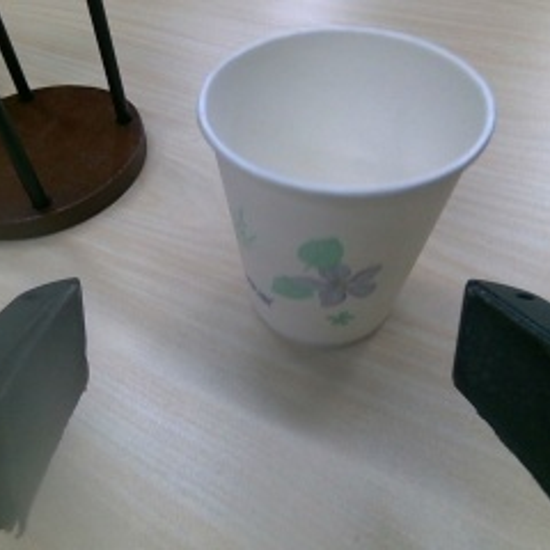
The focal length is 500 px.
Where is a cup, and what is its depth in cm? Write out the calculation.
Pixel: (349, 111)
Edge pixels: (247, 283), (391, 33)
Span in the image = √((391 - 247)² + (283 - 33)²) = 289 px
True span ≈ 8.4 cm
Depth = focal length × true span / span in the image = 500 × 8.4 / 289 = 14.5 cm
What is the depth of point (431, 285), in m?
0.181
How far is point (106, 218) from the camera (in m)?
0.218
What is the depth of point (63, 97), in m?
0.264
